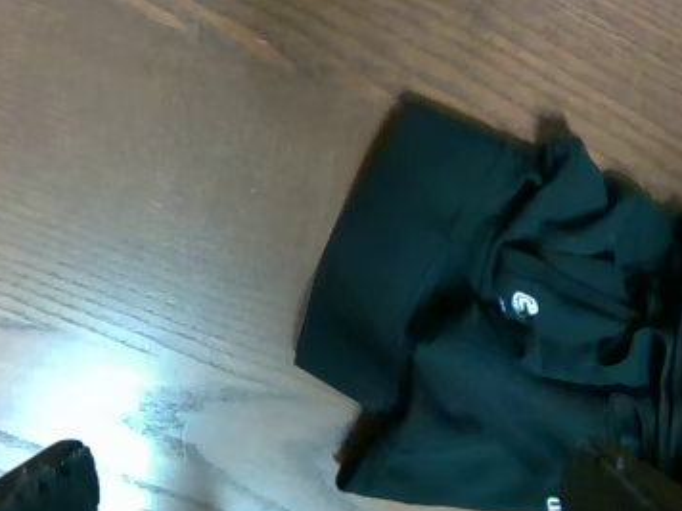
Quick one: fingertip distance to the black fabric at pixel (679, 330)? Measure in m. roughly 0.357 metres
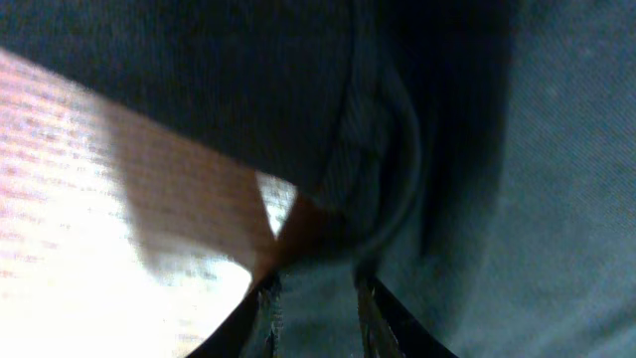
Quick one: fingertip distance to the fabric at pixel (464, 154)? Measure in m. roughly 0.060 metres
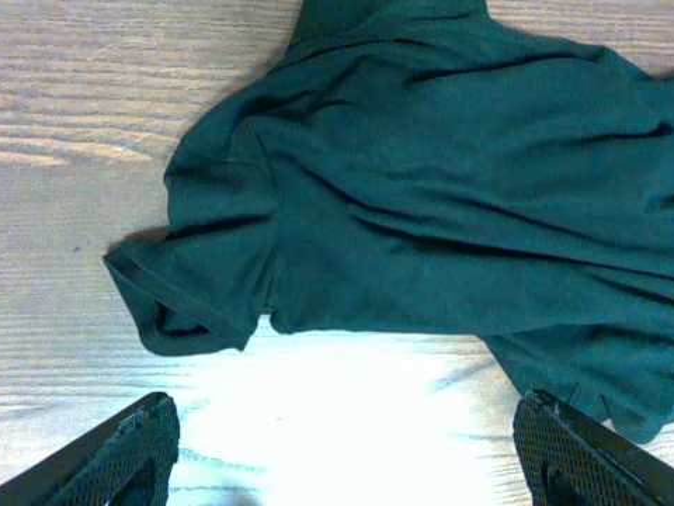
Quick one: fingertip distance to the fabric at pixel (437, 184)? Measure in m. roughly 0.295 metres
